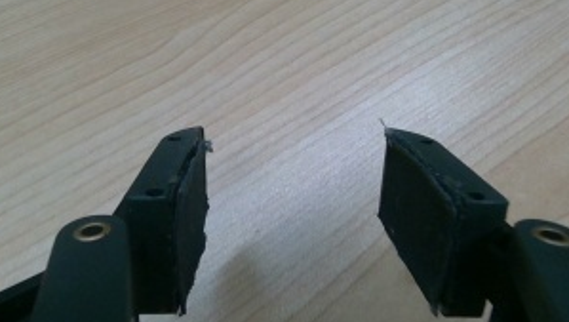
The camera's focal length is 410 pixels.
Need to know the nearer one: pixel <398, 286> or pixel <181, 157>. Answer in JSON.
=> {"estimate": "pixel <181, 157>"}
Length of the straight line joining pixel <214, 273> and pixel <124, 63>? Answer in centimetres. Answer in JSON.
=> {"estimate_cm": 10}
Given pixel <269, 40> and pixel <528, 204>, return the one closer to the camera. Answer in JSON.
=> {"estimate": "pixel <528, 204>"}
